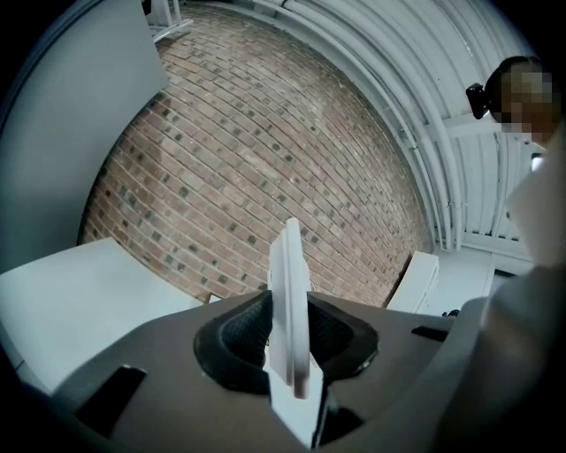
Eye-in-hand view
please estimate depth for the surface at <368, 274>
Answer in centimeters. 90.6 cm, roughly.
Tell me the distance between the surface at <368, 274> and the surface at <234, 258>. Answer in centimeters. Best guess: 96.8 cm.
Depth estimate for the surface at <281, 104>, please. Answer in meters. Roughly 0.553 m.
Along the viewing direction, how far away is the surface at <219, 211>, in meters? The depth is 0.539 m.
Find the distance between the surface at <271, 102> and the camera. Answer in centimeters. The depth is 53.6 cm.
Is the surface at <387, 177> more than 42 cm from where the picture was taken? yes
